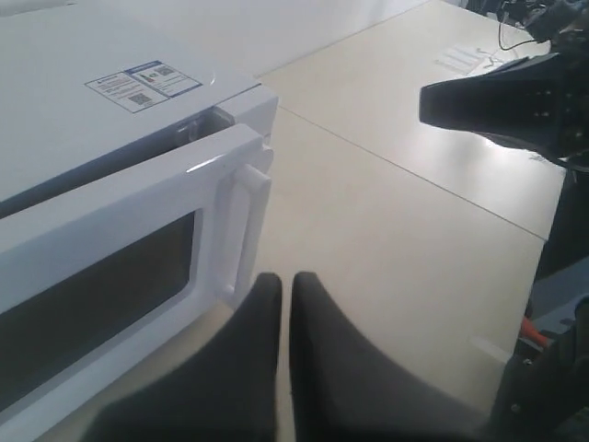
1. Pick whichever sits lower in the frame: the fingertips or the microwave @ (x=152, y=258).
the fingertips
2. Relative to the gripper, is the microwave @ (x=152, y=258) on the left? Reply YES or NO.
YES
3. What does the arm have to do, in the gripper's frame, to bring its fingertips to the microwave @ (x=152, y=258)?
125 mm left; 115 mm down; 254 mm forward
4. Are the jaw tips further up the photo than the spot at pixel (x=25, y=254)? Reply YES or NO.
NO
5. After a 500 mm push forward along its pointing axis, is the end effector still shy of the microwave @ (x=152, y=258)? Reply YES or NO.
NO
